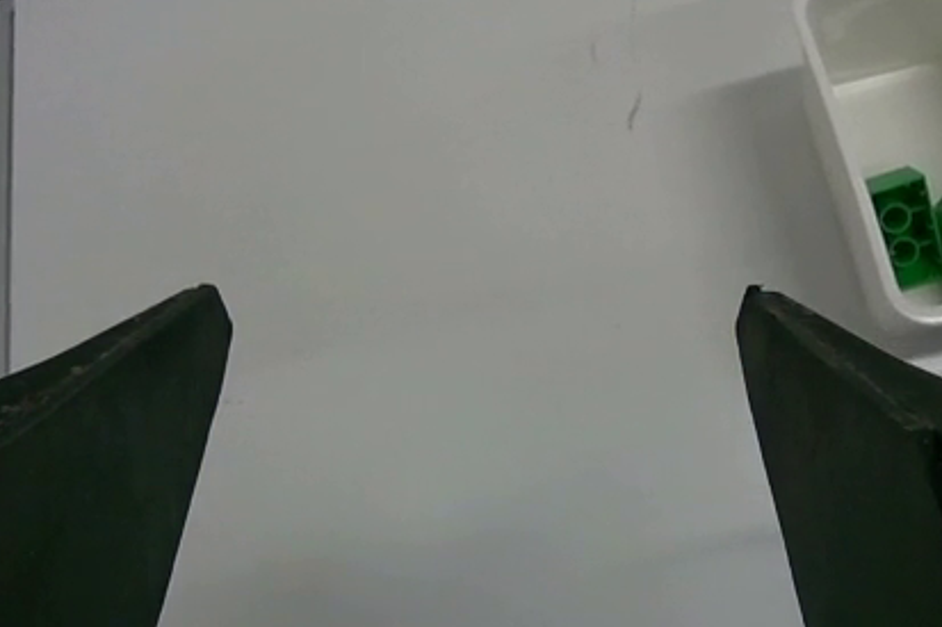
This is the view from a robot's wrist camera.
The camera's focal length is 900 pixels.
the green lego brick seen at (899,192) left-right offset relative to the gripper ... 17.4 centimeters right
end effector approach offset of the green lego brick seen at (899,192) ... 16.7 centimeters
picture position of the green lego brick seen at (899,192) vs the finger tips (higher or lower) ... higher
